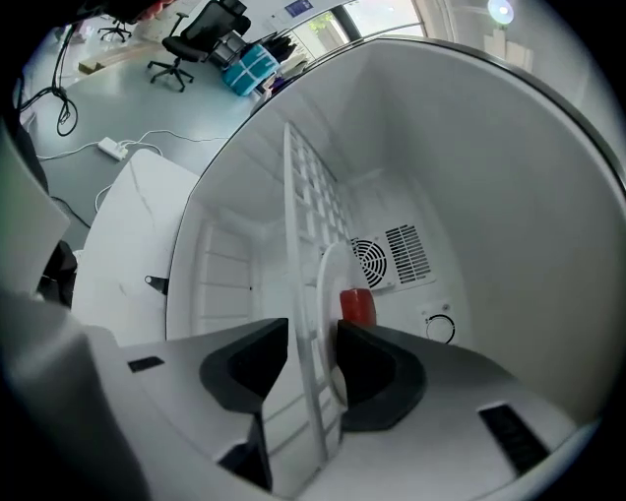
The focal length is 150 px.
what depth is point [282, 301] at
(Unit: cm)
30.2 cm
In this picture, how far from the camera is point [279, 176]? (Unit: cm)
24.9 cm
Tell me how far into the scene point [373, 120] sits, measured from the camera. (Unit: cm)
16.3 cm
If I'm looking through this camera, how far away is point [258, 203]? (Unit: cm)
30.8 cm
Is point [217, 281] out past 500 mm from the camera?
nope
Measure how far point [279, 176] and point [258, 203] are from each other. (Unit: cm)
8.9 cm
